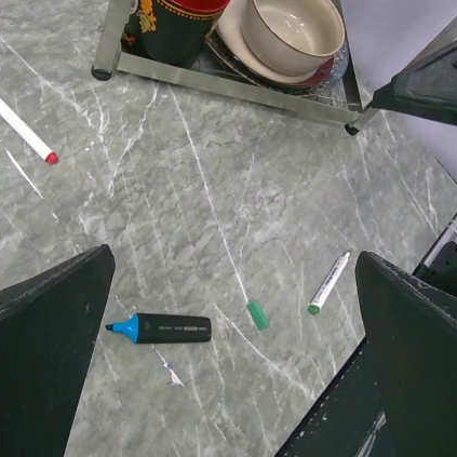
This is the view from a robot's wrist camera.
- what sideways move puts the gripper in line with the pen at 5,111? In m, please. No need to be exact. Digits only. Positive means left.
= +0.24
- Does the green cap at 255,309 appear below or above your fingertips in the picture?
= below
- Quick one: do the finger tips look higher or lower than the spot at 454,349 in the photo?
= higher
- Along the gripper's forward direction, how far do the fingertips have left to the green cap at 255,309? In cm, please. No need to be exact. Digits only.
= 12
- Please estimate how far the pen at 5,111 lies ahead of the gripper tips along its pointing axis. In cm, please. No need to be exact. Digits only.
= 26
